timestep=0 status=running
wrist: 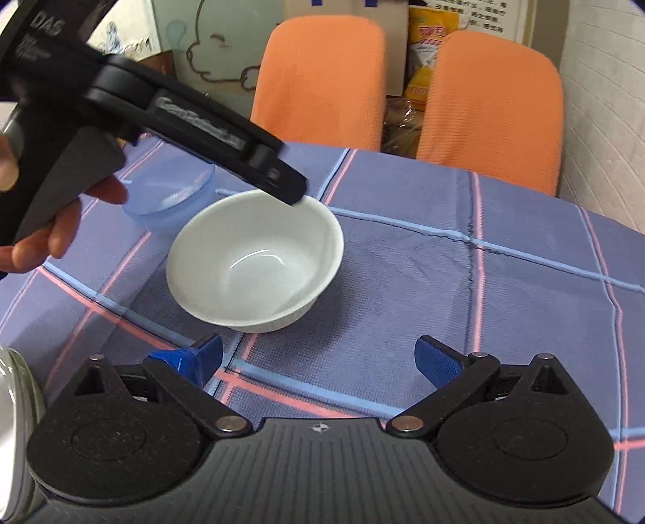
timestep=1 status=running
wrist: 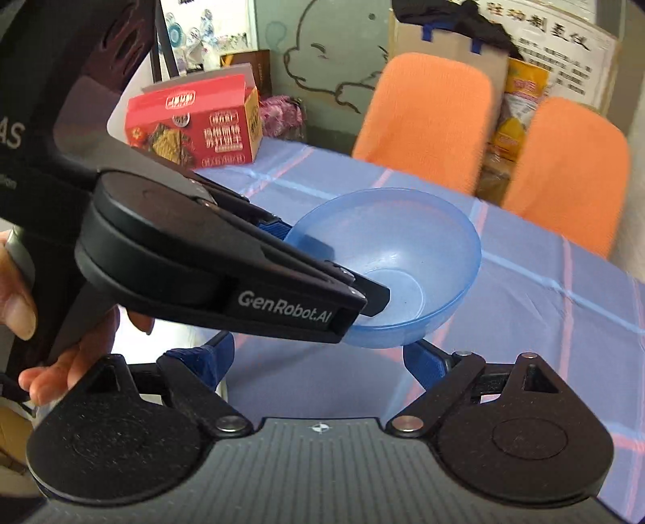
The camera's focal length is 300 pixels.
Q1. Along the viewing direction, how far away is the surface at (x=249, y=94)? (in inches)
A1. 16.1

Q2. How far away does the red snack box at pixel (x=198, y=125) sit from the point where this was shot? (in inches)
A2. 16.2

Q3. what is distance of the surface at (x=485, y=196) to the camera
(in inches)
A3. 37.0

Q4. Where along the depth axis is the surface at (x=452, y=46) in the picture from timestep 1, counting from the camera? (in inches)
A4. 29.4

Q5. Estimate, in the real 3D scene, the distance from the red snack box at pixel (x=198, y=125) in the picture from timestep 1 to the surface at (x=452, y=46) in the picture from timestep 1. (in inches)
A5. 34.7

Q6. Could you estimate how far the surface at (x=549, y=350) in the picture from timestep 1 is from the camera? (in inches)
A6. 9.2

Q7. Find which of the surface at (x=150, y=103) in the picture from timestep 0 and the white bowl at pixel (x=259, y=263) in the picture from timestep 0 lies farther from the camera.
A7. white bowl at pixel (x=259, y=263) in the picture from timestep 0

